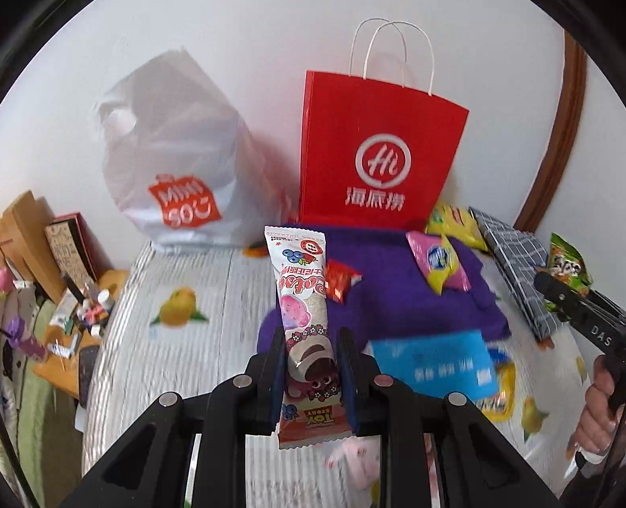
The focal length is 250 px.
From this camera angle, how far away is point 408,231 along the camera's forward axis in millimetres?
410

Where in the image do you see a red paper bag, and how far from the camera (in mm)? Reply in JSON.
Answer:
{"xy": [376, 154], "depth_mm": 321}

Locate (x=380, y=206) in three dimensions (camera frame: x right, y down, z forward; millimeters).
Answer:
(107, -77, 380)

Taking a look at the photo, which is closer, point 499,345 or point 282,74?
point 499,345

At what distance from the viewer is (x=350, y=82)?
246 millimetres

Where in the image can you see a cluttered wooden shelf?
(44,282)

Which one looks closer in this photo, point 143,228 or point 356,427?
point 356,427

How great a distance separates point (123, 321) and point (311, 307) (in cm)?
31.2

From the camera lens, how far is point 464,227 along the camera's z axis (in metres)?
0.452

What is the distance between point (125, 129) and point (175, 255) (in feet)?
0.781

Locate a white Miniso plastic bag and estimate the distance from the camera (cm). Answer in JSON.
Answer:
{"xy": [176, 174], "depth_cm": 25.4}

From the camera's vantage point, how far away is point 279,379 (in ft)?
0.280

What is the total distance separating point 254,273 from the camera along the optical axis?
0.350 metres

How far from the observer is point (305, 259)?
0.132 meters

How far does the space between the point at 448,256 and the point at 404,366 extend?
206mm

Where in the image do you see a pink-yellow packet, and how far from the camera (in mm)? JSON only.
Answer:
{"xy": [440, 260], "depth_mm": 337}

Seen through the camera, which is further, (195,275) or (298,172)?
(298,172)

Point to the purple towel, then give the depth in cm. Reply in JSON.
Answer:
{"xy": [388, 290], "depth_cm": 34.8}

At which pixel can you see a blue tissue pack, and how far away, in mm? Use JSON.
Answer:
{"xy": [432, 362], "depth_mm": 208}

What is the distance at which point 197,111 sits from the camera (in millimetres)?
212

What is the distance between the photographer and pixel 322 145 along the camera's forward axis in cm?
31.0

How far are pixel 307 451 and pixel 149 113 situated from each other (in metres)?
0.372

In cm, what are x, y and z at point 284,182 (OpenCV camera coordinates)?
(-5.5, -13.9, 46.2)
